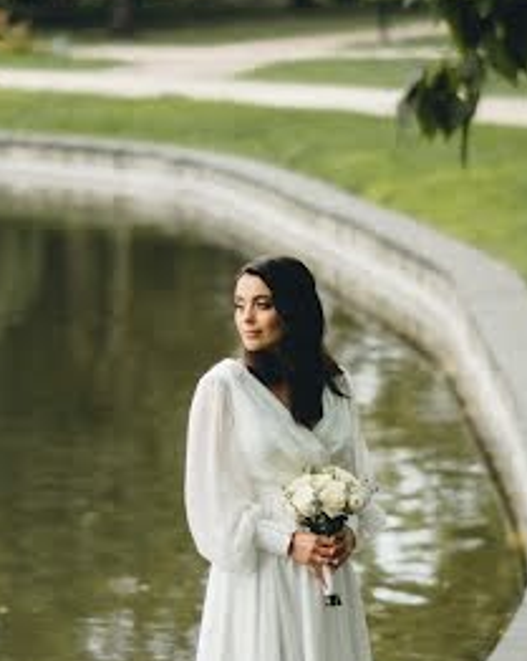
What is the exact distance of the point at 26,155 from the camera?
36926 mm

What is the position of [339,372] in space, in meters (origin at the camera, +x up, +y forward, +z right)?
(-0.11, 7.40, 0.20)

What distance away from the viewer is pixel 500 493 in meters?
16.4

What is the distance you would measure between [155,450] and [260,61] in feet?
119

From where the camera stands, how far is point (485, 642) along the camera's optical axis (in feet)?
42.0

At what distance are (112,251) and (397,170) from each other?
4.97 metres

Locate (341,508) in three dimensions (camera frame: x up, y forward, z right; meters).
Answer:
(-0.43, 6.96, 0.19)

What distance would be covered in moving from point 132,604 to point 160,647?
0.82 metres

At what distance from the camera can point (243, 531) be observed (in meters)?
7.00

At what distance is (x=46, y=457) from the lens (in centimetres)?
1722

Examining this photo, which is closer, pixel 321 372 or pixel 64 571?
pixel 321 372

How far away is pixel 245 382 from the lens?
7.14m

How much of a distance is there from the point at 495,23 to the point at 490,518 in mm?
10568

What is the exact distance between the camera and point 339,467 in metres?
7.12

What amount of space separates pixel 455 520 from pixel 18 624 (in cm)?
325

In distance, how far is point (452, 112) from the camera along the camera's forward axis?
547 centimetres

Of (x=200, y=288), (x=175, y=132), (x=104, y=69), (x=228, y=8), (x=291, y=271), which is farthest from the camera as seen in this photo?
(x=228, y=8)

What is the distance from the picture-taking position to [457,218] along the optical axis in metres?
27.8

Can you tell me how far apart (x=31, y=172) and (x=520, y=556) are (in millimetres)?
22454

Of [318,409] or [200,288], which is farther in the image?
[200,288]

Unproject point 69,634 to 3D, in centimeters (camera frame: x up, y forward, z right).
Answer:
(-137, 1286, -87)

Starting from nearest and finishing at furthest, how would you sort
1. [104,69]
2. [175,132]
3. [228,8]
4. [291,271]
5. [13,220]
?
[291,271], [13,220], [175,132], [104,69], [228,8]

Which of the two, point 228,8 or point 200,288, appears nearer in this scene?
point 200,288
